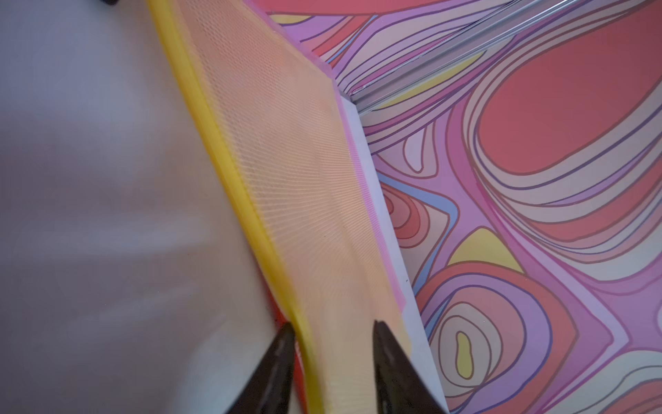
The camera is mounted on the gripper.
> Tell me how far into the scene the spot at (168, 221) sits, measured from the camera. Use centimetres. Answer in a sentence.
The camera is 9.6 cm from the spot at (168, 221).
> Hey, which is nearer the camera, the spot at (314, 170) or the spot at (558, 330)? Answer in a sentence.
It's the spot at (314, 170).
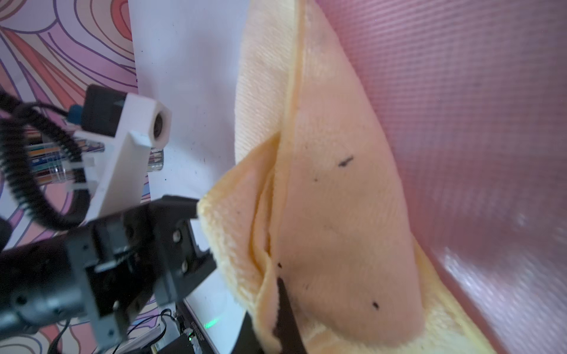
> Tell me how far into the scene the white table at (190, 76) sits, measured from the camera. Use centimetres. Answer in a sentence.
The camera is 25.7 cm from the white table at (190, 76).
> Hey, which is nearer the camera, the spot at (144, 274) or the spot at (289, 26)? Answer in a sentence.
It's the spot at (289, 26).
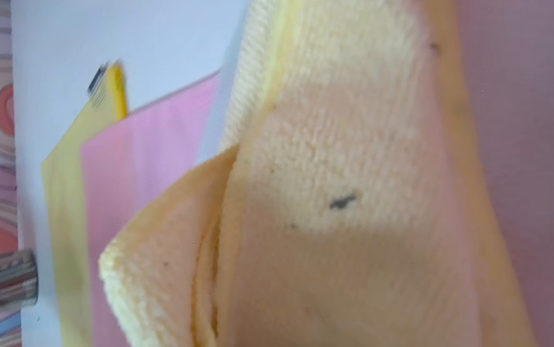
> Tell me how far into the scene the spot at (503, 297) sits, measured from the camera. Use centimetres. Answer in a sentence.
The camera is 8.6 cm from the spot at (503, 297).
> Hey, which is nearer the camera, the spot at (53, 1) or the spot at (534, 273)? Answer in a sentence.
It's the spot at (534, 273).
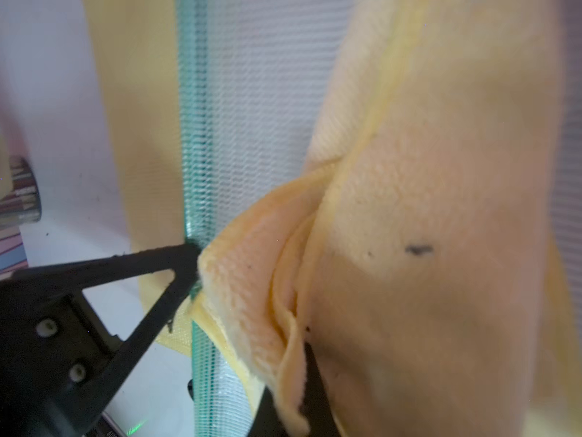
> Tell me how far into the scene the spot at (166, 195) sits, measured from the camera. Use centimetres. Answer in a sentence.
The camera is 16.8 cm from the spot at (166, 195).
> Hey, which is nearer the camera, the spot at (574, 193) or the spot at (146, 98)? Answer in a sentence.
It's the spot at (574, 193).
